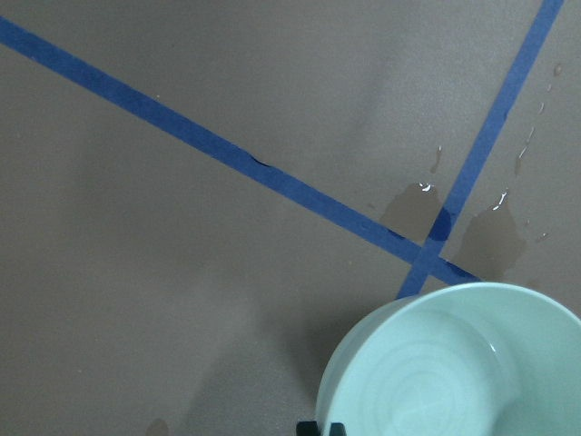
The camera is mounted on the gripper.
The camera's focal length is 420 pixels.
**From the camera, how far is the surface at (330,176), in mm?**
201

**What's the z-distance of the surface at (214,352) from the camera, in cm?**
19.9

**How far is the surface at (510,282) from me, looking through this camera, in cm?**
21.7

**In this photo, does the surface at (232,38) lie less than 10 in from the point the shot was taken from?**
yes

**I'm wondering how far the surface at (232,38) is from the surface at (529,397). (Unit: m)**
0.214

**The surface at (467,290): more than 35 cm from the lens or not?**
no

